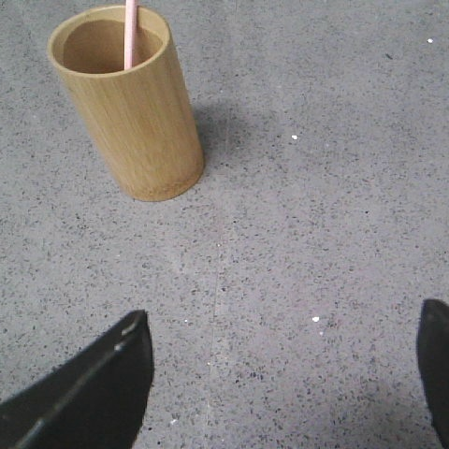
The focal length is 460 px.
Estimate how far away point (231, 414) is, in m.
0.292
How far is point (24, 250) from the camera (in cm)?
36.7
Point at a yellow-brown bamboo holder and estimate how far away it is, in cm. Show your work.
Location: (136, 111)
Edges: (86, 126), (181, 75)
Span in pixels = √((181 − 86)² + (126 − 75)²) = 108 px
Physical span ≈ 7.6 cm
Depth = focal length × physical span / span in pixels = 460 × 7.6 / 108 = 32.4 cm
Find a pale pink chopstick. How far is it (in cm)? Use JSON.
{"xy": [129, 33], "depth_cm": 32.5}
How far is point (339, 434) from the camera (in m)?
0.284
